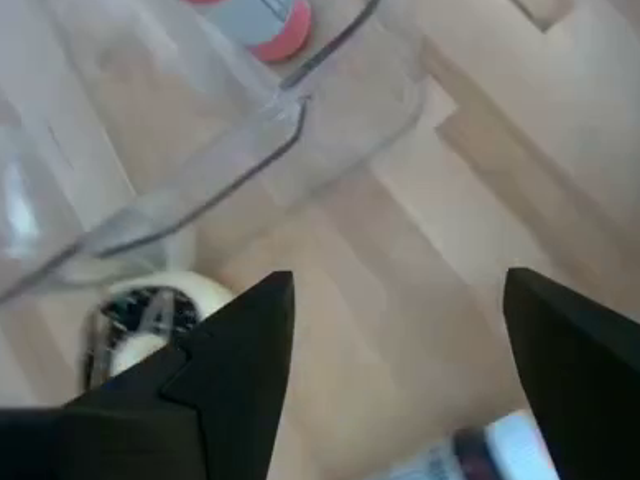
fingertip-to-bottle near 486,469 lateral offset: right 30 mm
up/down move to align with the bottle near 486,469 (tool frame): down 86 mm
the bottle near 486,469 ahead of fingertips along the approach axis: 37 mm
